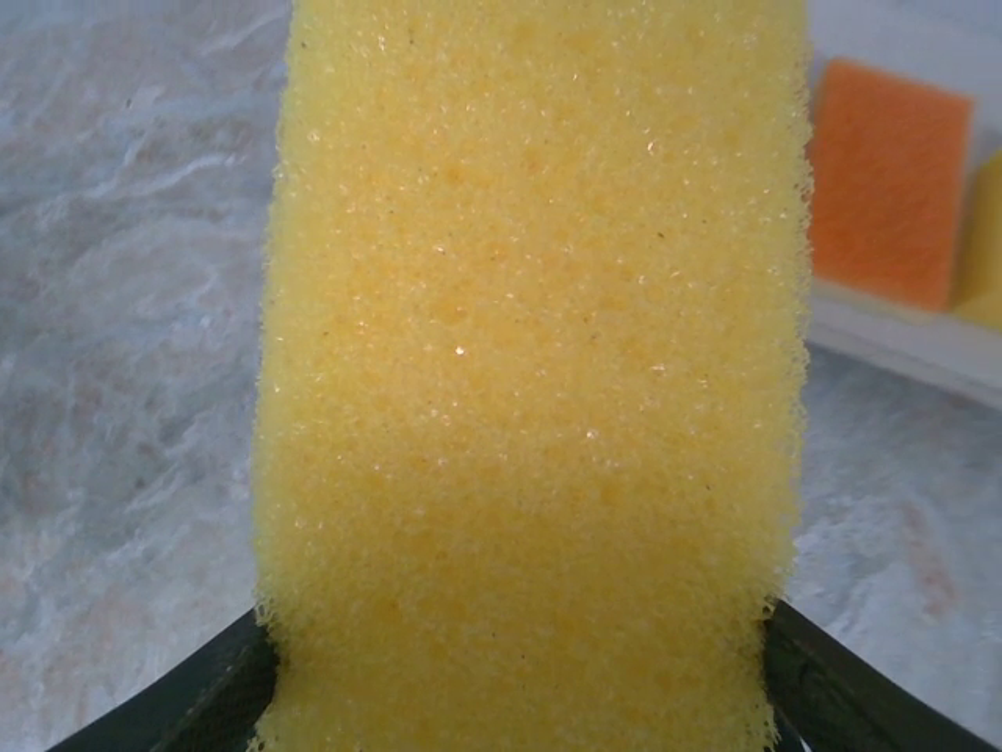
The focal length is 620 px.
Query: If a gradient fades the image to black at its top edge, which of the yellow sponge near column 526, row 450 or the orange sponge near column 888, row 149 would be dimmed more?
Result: The orange sponge.
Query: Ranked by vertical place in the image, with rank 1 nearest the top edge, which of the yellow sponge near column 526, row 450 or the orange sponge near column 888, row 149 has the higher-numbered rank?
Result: The yellow sponge.
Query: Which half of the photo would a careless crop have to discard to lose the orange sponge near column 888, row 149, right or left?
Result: Right.
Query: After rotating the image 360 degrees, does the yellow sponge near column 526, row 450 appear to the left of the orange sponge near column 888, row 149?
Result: Yes.
